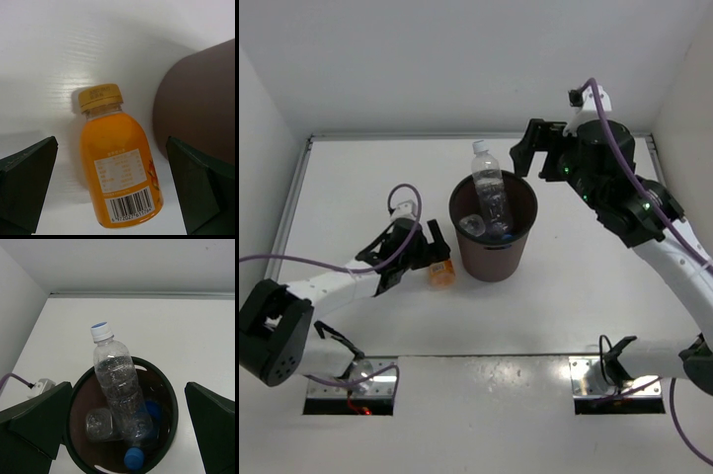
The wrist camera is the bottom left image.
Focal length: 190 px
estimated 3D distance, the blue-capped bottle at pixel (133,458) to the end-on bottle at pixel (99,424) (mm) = 89
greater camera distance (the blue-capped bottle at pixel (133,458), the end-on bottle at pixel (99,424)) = end-on bottle
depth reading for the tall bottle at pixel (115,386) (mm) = 298
